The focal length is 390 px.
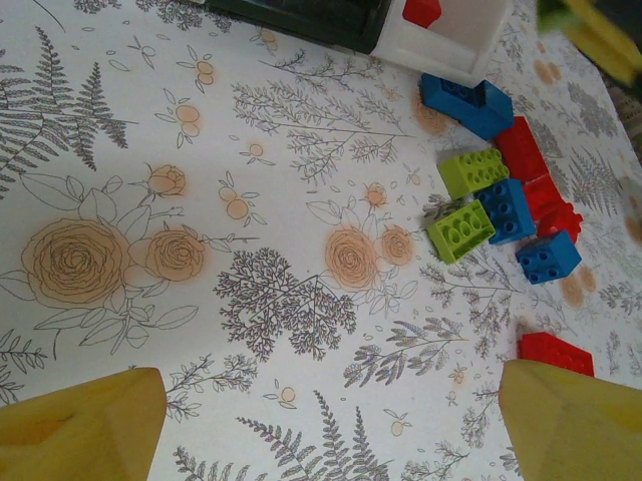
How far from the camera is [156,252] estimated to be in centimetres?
18.7

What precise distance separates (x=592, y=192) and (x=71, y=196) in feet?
1.767

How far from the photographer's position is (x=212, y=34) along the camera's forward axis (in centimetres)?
24.6

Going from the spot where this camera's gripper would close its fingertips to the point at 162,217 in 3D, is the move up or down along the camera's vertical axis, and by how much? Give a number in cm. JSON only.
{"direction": "up", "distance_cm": 4.6}

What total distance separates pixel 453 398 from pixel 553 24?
22.3cm

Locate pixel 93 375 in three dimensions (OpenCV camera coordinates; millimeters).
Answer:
(-95, 55, 159)

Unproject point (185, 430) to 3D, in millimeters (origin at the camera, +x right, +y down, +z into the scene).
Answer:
(-61, 83, 170)

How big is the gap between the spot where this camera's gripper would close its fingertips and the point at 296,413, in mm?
118

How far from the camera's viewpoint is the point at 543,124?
46.4 centimetres

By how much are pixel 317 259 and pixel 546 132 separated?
37.8cm

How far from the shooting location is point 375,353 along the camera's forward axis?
0.235 m

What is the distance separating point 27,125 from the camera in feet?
0.573

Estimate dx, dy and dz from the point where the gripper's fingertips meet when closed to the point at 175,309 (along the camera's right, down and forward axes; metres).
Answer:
(-0.072, -0.002, 0.090)

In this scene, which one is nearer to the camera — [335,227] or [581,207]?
[335,227]

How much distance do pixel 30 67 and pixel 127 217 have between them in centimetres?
8.4

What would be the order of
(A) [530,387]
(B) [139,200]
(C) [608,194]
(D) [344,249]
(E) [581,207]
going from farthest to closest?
(C) [608,194], (E) [581,207], (D) [344,249], (B) [139,200], (A) [530,387]

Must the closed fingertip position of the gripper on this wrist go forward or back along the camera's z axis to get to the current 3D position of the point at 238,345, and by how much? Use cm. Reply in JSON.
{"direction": "forward", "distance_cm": 10.0}

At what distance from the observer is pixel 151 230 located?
0.189m

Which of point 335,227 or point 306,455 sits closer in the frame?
point 306,455

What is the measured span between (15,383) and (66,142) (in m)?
0.106

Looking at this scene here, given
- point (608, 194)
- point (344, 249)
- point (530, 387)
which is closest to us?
point (530, 387)

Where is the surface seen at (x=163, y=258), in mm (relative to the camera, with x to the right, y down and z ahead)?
(-78, 8, 188)

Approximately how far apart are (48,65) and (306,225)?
153mm

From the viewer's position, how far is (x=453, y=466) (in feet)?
0.783

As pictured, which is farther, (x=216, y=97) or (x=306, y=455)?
(x=216, y=97)

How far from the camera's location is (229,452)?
0.578 ft

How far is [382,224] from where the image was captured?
0.891 ft
